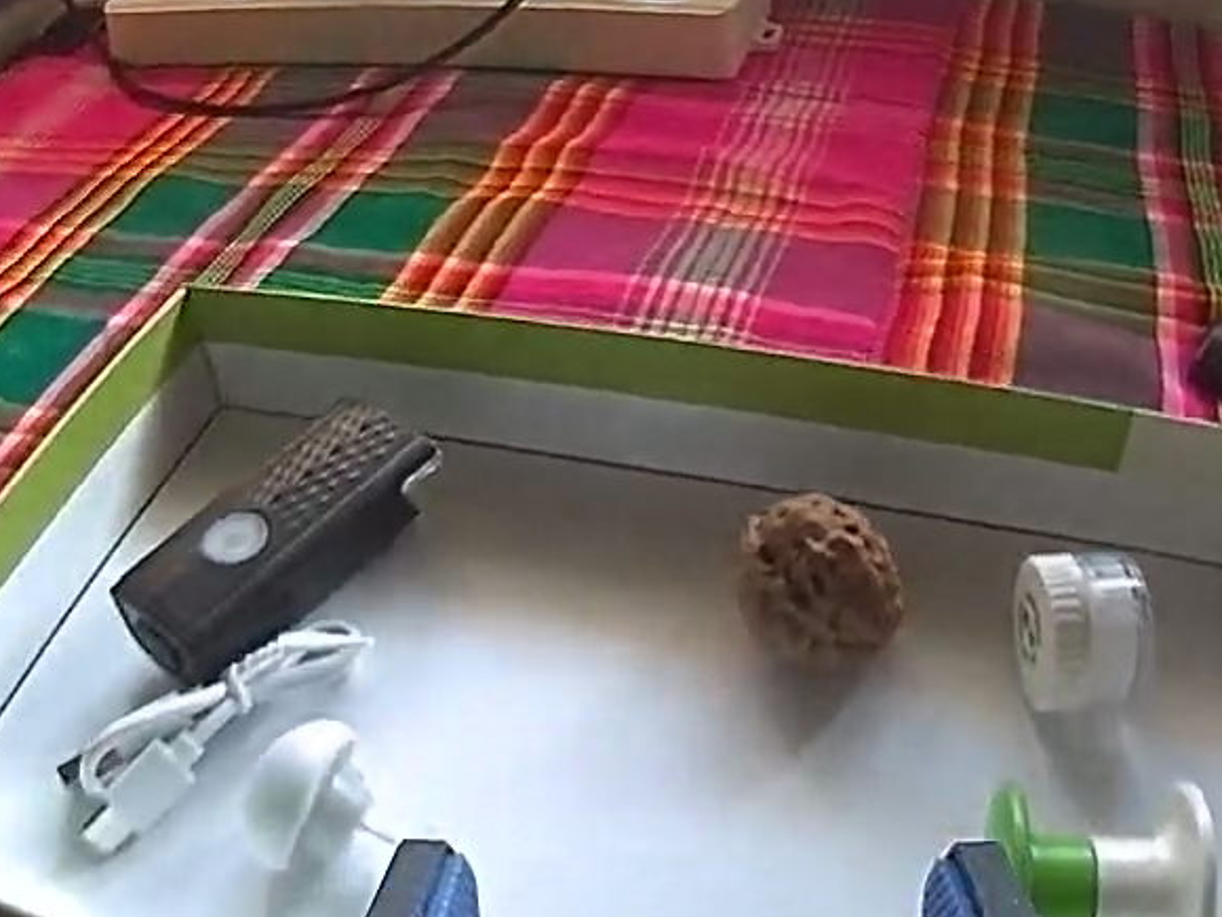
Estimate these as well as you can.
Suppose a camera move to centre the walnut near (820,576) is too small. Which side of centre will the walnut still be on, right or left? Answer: Right.
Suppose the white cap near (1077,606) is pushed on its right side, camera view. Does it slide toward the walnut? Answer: Yes.
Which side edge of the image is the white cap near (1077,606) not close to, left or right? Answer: Left.
